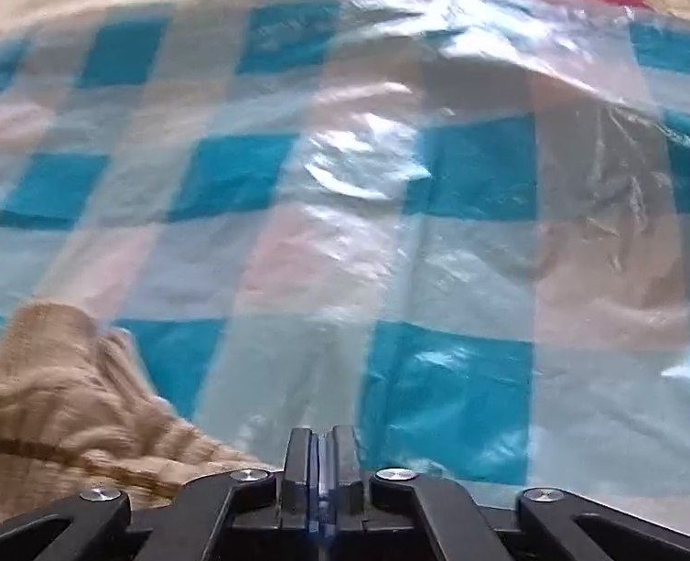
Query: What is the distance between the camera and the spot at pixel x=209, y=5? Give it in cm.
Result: 41
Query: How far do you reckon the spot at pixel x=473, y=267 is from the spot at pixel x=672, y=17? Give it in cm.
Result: 23
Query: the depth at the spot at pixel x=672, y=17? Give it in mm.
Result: 349
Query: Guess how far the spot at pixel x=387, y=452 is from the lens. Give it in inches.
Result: 8
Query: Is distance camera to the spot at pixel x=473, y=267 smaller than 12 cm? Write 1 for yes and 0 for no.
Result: 0
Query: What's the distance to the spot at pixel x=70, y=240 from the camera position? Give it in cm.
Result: 32
